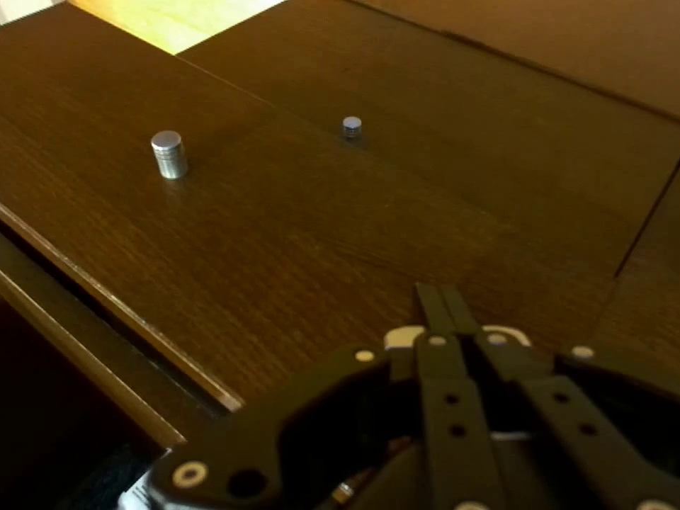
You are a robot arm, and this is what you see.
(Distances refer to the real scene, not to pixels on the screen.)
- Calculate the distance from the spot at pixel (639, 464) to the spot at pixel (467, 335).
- roughly 2.3 in
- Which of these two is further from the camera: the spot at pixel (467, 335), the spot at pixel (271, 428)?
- the spot at pixel (467, 335)
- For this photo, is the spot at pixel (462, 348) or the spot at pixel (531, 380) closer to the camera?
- the spot at pixel (531, 380)
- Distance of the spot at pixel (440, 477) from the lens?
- roughly 3.0 in
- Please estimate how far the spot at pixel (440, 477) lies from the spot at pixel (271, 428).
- roughly 1.3 in
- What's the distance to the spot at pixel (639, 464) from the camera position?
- roughly 3.0 in
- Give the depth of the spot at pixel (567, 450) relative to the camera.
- roughly 3.3 in
